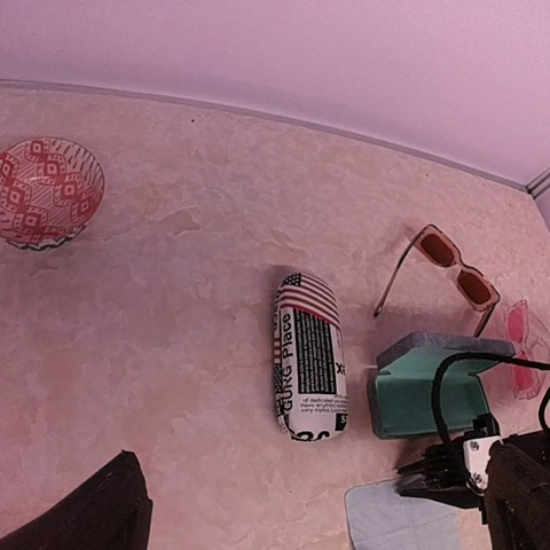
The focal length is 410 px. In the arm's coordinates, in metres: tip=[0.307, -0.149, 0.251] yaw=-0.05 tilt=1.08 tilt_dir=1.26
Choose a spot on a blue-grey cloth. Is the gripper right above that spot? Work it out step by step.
Blue-grey cloth: at (387, 520)
Where the gripper would land: (180, 490)
Error right in the picture ~ 0.197 m
Error up in the picture ~ -0.026 m
Picture right, in the arm's axes = (cos(yaw), sin(yaw)) = (cos(-0.05), sin(-0.05)) = (0.999, -0.050)
Picture up, in the arm's axes = (-sin(yaw), cos(yaw)) = (0.050, 0.999)
Move = error right * picture right + error up * picture up = 0.197 * (0.999, -0.050) + (-0.026) * (0.050, 0.999) = (0.196, -0.036) m
Target = tip + move = (0.307, -0.149) + (0.196, -0.036) = (0.503, -0.185) m
Length of the move = sqrt(0.196**2 + (-0.036)**2) = 0.199 m
Lined up (within 0.02 m)? 0.199 >= 0.02, so no
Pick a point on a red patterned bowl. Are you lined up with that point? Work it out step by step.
Red patterned bowl: at (41, 189)
Where the gripper would land: (180, 490)
Error right in the picture ~ -0.181 m
Error up in the picture ~ 0.242 m
Picture right, in the arm's axes = (cos(yaw), sin(yaw)) = (cos(-0.05), sin(-0.05)) = (0.999, -0.050)
Picture up, in the arm's axes = (-sin(yaw), cos(yaw)) = (0.050, 0.999)
Move = error right * picture right + error up * picture up = -0.181 * (0.999, -0.050) + 0.242 * (0.050, 0.999) = (-0.169, 0.251) m
Target = tip + move = (0.307, -0.149) + (-0.169, 0.251) = (0.138, 0.102) m
Length of the move = sqrt((-0.169)**2 + 0.251**2) = 0.303 m
Lined up (within 0.02 m)? 0.303 >= 0.02, so no
